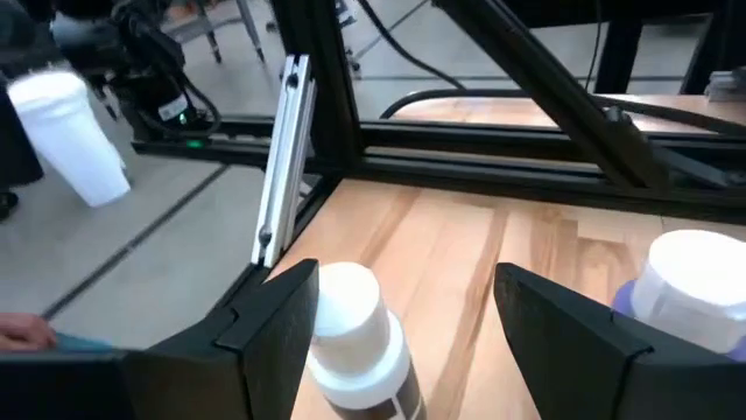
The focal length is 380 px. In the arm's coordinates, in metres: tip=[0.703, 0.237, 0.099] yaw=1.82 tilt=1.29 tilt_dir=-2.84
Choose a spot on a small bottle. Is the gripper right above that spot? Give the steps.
Small bottle: at (361, 368)
Where the gripper would land: (427, 385)
Offset right in the image ≈ -0.017 m
Offset up in the image ≈ -0.015 m, ignoring height (the point only appears above the landing spot because of the viewpoint)
Image right, in the arm's axes = (cos(yaw), sin(yaw)) = (cos(1.82), sin(1.82)) = (-0.247, 0.969)
Image up, in the arm's axes = (-sin(yaw), cos(yaw)) = (-0.969, -0.247)
Move = offset right × image right + offset up × image up = -0.017 × (-0.247, 0.969) + (-0.015) × (-0.969, -0.247) = (0.019, -0.013) m
Target = tip + move = (0.703, 0.237) + (0.019, -0.013) = (0.722, 0.224) m
Distance to move = √(0.019² + (-0.013)²) = 0.023 m
Lined up (within 0.02 m)? 0.023 ≥ 0.02, so no
